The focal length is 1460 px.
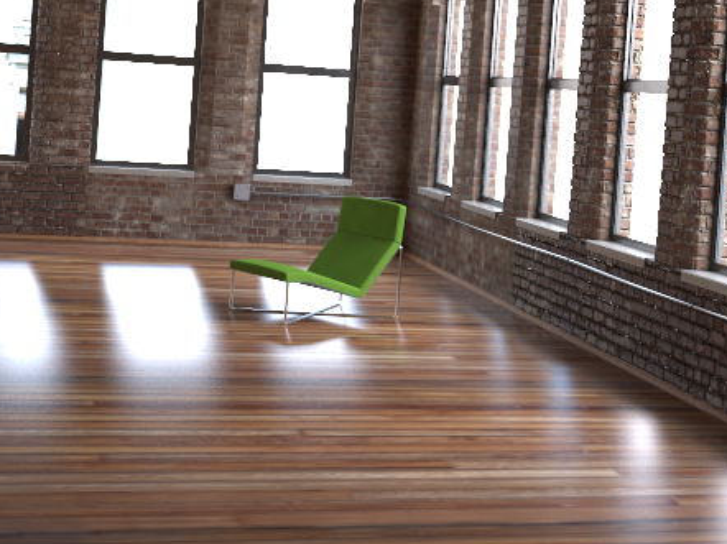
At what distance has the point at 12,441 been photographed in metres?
6.26

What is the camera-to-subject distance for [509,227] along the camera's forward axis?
10995 mm

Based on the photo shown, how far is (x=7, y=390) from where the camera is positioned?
7.21 meters

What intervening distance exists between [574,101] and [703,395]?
3.11 metres

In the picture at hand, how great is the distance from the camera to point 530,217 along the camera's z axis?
35.5 feet

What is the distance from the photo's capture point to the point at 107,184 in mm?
13584

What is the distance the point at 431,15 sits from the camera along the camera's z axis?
13.6 metres

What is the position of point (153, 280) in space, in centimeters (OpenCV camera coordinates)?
(-158, 5, 1130)

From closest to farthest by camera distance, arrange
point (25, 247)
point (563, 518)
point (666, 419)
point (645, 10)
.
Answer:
point (563, 518)
point (666, 419)
point (645, 10)
point (25, 247)

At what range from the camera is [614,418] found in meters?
7.31

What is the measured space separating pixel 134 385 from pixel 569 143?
404 centimetres

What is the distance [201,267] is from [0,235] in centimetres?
225

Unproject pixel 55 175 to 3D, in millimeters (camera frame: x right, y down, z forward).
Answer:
(-2774, -891, 13469)

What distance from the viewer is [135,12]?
44.6ft

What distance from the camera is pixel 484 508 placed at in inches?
221

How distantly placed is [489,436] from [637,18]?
11.6 ft

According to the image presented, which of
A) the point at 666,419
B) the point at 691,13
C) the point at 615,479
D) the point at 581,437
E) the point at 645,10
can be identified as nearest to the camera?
the point at 615,479

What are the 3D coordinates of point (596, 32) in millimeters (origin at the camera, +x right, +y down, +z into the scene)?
(1512, -1560, 9320)

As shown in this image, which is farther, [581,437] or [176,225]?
[176,225]

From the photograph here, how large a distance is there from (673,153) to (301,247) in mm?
6367

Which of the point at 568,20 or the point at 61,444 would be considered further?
the point at 568,20

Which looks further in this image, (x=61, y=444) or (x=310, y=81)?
(x=310, y=81)

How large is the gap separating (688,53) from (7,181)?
24.3ft
